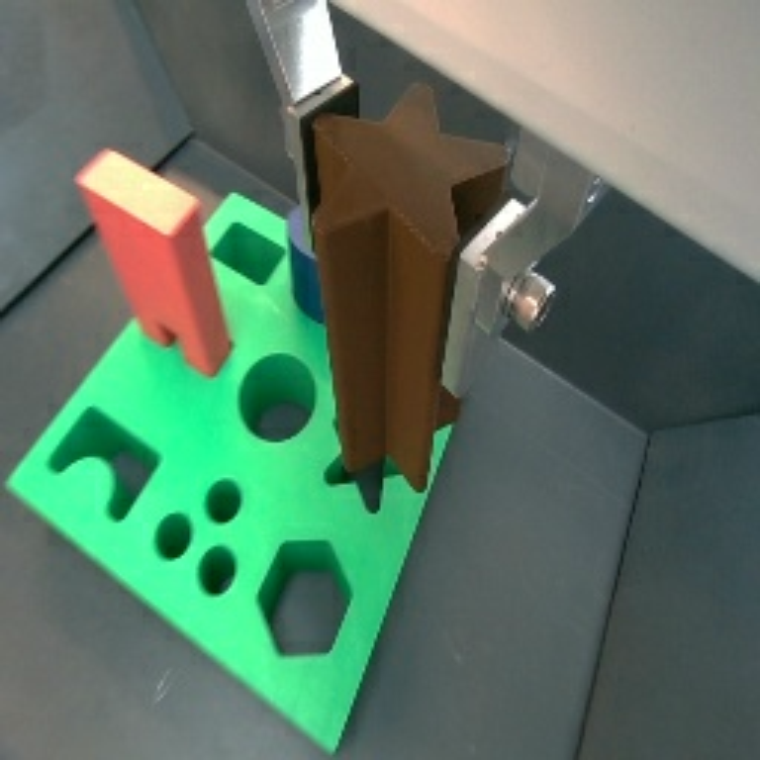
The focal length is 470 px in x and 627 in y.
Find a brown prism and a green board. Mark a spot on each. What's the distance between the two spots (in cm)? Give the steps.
Brown prism: pixel (399, 194), depth: about 11.8 cm
Green board: pixel (209, 500), depth: about 28.7 cm
Difference in the image plane: about 14.1 cm
Depth difference = 28.7 - 11.8 = 16.9 cm
Total distance = sqrt(difference in the image plane^2 + depth difference^2) = sqrt(14.1^2 + 16.9^2) = 22.0 cm
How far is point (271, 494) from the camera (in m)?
0.285
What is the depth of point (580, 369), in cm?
38.3
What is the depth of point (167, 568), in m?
0.263
